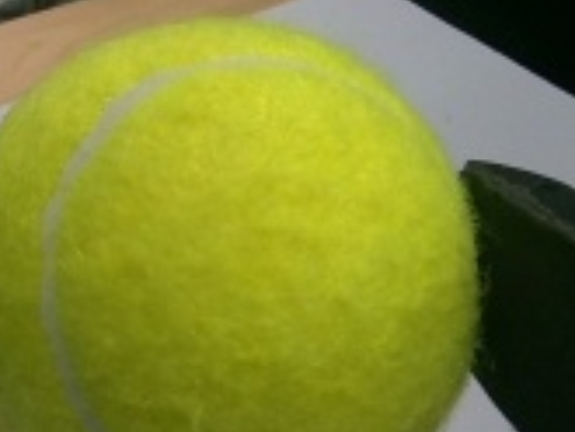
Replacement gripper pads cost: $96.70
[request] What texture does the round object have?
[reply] Fuzzy, like felt
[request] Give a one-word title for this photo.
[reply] Ball
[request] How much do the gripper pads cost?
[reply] The replacement gripper pads cost $96.70.
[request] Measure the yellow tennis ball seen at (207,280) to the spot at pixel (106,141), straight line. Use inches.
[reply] about 0.8 inches
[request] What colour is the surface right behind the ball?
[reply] Light grey or white
